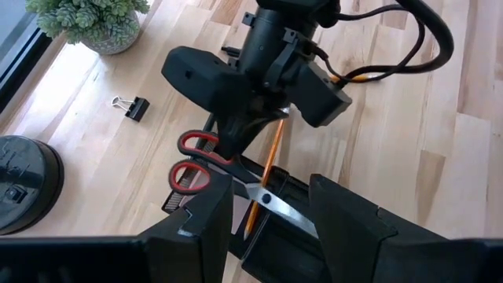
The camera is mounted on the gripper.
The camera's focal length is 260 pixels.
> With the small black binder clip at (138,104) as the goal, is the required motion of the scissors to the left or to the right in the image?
left
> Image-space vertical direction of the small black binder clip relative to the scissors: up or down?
up
